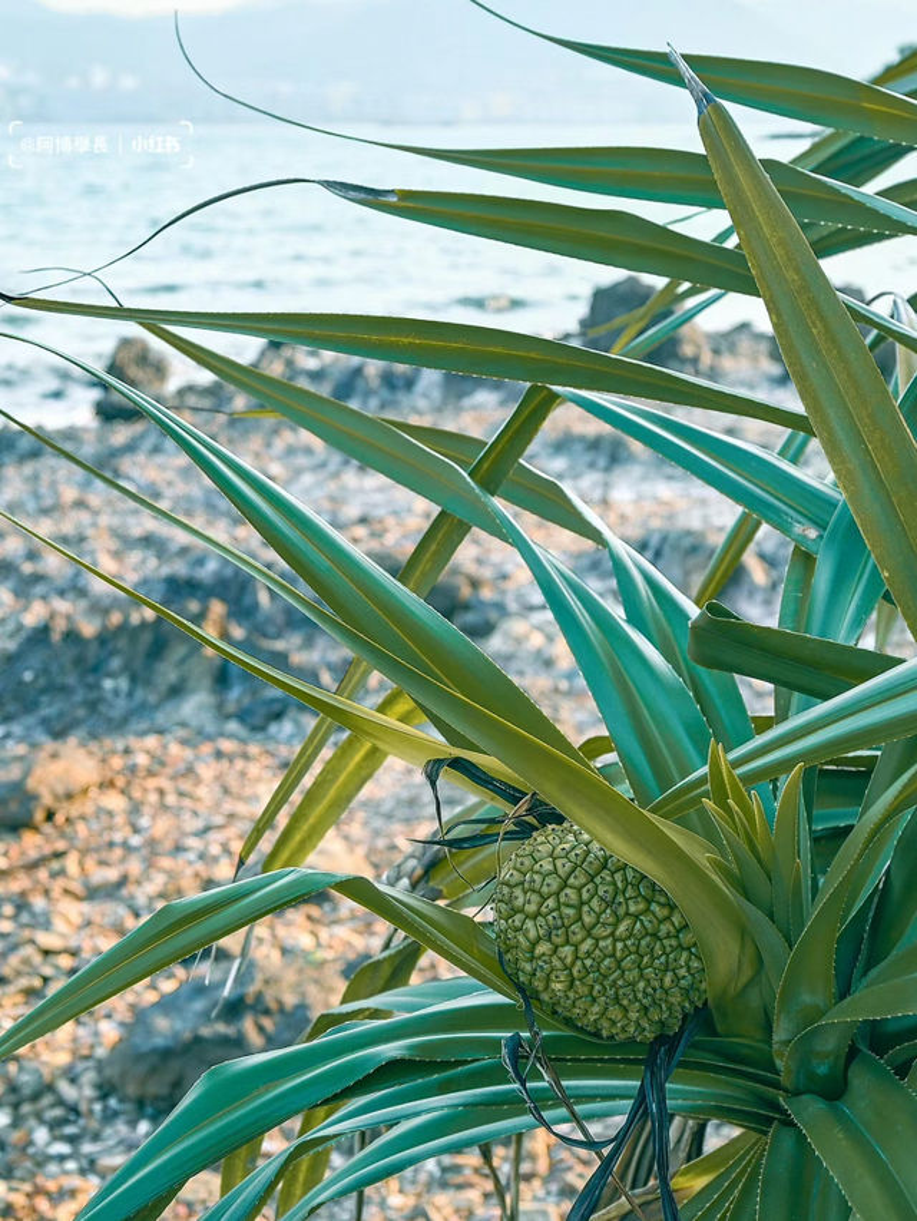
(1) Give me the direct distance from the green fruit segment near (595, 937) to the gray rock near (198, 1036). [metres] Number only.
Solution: 2.44
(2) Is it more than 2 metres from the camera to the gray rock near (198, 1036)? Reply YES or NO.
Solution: YES
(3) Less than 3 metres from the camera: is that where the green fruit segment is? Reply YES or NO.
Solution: YES
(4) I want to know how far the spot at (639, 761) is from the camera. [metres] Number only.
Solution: 1.41
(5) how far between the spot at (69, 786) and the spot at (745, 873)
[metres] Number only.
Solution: 3.59
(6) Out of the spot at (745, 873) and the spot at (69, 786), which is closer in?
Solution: spot at (745, 873)
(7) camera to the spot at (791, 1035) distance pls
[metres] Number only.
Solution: 1.25
